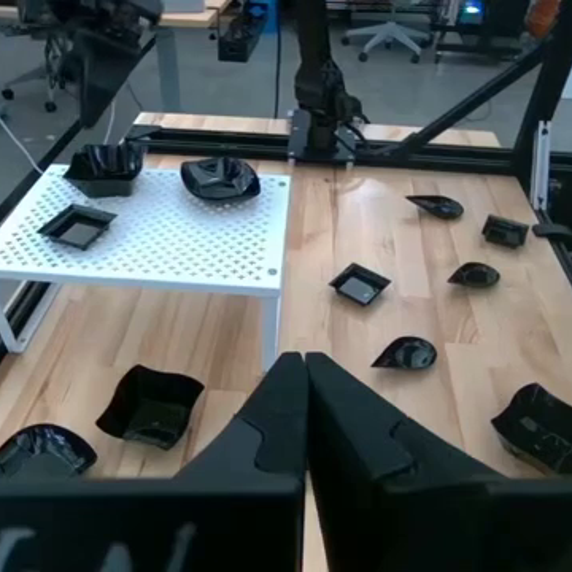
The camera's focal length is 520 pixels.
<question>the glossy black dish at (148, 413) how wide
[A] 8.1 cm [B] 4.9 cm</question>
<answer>[A] 8.1 cm</answer>
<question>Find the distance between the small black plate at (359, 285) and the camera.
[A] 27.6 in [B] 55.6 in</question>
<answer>[A] 27.6 in</answer>
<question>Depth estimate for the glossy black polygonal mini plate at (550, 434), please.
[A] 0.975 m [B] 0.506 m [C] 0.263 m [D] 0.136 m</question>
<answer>[B] 0.506 m</answer>
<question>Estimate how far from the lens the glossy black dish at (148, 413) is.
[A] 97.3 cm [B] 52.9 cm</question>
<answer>[B] 52.9 cm</answer>
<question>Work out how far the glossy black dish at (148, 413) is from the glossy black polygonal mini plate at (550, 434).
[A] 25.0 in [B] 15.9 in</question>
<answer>[B] 15.9 in</answer>
